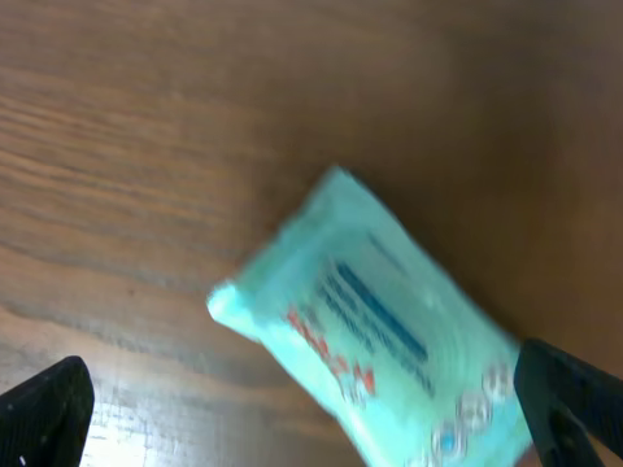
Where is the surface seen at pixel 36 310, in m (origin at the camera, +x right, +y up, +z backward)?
(-0.121, -0.034, -0.179)

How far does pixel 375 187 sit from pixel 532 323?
9.4cm

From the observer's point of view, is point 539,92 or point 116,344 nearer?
point 116,344

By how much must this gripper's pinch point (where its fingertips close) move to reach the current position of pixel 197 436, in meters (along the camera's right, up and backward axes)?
(-0.045, -0.053, -0.085)

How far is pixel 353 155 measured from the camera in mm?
194

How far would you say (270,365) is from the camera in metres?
0.184

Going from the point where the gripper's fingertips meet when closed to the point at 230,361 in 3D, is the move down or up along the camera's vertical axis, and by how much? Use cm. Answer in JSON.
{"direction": "down", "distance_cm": 2.2}

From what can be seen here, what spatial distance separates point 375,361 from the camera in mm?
158

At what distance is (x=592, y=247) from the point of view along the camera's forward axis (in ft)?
0.654

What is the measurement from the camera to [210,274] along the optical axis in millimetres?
185

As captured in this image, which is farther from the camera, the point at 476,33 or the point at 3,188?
the point at 476,33

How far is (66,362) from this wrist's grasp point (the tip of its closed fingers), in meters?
0.048

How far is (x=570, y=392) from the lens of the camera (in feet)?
0.255

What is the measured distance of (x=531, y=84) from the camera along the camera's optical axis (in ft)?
0.667

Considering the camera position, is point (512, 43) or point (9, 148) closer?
point (9, 148)

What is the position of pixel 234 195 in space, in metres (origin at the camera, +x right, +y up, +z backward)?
(-0.035, 0.017, -0.189)

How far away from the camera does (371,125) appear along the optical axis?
0.196m

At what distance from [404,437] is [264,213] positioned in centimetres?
10.7

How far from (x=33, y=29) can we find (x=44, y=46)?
1.0 centimetres

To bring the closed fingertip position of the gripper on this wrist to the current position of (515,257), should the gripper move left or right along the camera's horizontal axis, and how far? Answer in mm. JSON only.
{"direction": "right", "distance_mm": 98}

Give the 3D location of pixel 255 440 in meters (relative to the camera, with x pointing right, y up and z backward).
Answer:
(-0.025, -0.090, -0.181)

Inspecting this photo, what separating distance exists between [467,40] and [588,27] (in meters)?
0.061

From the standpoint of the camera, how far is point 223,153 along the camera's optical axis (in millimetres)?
190

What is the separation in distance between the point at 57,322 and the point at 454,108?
20.5cm

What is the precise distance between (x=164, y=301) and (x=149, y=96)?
9.4cm
